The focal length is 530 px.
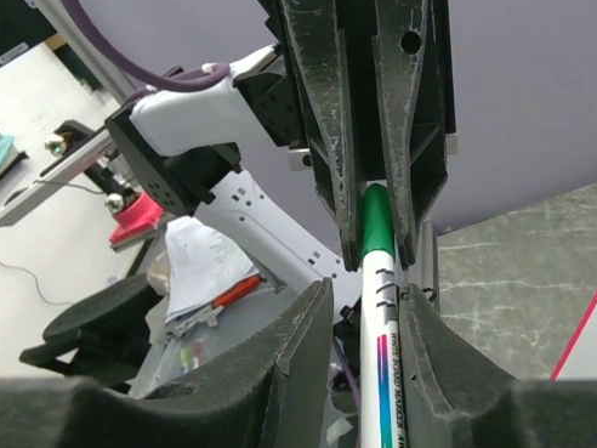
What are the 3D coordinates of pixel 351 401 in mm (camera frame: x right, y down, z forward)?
(69, 226, 669)

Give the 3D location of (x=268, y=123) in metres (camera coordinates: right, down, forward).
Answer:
(-0.020, -0.072, 0.383)

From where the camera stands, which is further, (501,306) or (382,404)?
(501,306)

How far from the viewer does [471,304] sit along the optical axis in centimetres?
69.0

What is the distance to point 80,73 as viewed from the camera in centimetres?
370.6

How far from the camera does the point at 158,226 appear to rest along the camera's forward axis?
1.493 m

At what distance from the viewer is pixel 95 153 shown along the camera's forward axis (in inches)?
39.52

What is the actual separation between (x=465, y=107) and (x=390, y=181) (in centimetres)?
61.2

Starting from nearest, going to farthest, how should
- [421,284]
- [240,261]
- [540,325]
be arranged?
[540,325]
[421,284]
[240,261]

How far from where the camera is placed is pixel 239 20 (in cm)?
71.4

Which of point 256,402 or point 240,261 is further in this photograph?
point 240,261

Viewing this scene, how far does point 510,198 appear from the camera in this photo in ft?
2.645

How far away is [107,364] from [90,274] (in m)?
2.017

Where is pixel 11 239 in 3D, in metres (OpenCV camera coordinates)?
(-1.417, 0.080, 2.892)

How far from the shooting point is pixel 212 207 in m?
0.560

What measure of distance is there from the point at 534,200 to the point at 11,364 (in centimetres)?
257.1

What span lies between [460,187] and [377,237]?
0.689 metres

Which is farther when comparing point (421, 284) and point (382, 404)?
point (421, 284)

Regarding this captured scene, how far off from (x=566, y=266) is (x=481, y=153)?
0.220 m

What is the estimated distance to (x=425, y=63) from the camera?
0.656 feet

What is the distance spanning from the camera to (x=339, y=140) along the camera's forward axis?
188 millimetres

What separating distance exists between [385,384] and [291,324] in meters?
0.027

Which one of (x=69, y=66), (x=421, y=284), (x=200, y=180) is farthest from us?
(x=69, y=66)
